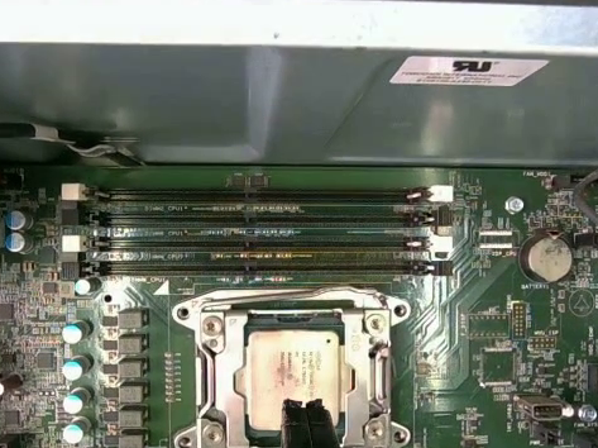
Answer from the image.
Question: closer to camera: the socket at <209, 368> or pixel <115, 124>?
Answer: pixel <115, 124>

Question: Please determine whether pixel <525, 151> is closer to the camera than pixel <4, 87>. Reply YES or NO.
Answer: NO

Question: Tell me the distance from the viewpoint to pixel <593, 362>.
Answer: 23.1 cm

